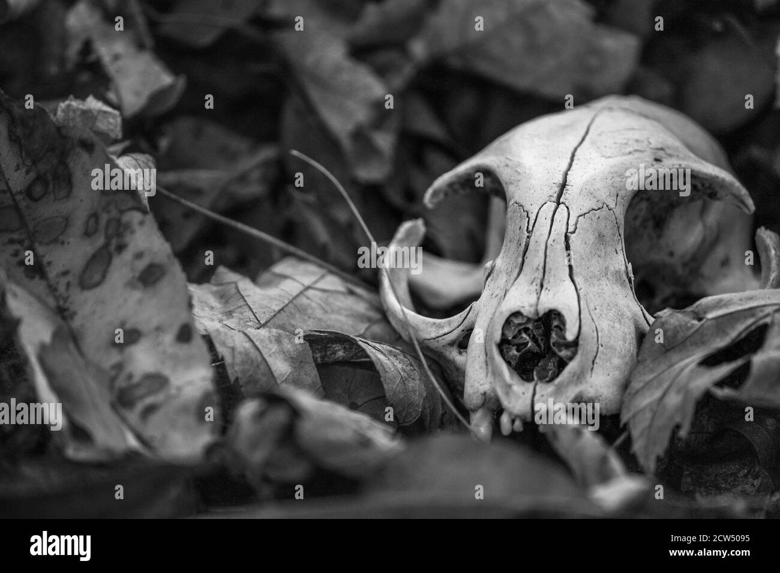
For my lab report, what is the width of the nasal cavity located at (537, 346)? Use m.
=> 0.011
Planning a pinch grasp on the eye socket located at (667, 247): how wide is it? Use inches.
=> 0.8
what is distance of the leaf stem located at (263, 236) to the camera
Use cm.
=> 21.7
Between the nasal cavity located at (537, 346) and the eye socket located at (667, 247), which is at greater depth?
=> eye socket
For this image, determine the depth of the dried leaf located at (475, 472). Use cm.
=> 14.2
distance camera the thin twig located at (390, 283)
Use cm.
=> 20.2
